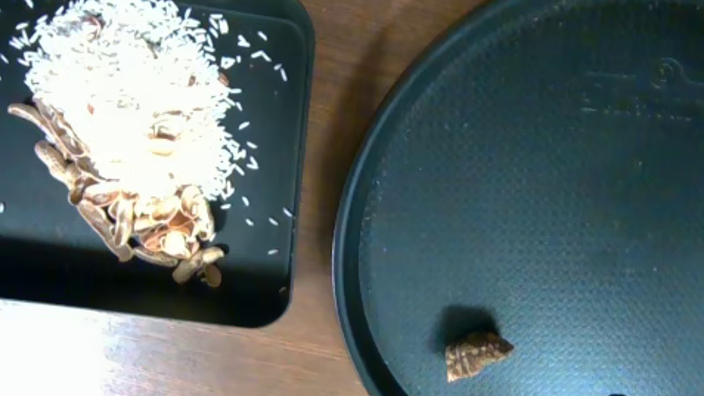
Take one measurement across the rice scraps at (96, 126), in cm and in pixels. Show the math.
Actual size ~ 13.6 cm
Edges: (9, 111), (240, 152)
Size in pixels = sqrt((240 - 9)**2 + (152 - 111)**2) = 235 px
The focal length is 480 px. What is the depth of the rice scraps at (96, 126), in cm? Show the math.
Depth = focal length * actual size / size in pixels = 480 * 13.6 / 235 = 27.8 cm
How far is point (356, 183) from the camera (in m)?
0.288
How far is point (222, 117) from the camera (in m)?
0.285
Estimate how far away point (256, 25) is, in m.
0.272
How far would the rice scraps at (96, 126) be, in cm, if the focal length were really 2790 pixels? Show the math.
Depth = focal length * actual size / size in pixels = 2790 * 13.6 / 235 = 161.5 cm
